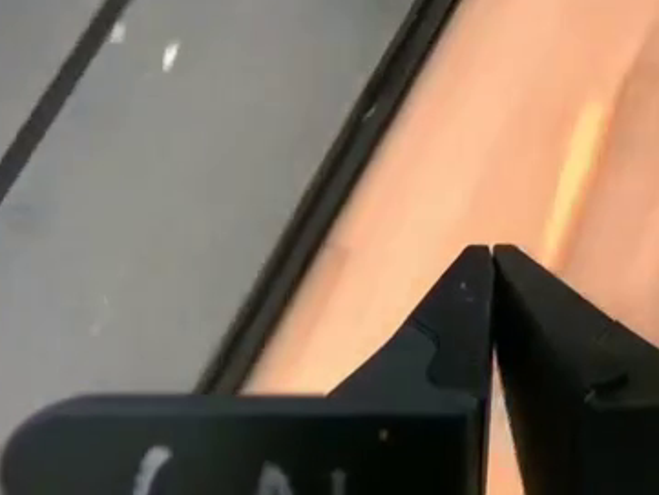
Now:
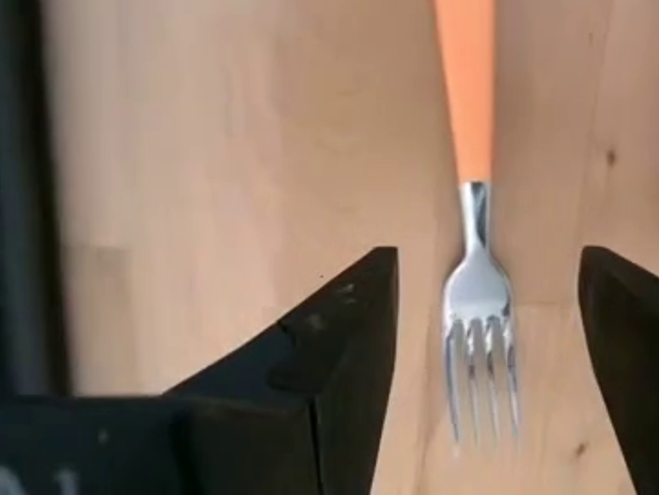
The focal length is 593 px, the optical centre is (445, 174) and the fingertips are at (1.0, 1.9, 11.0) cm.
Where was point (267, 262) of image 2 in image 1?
[420, 260]
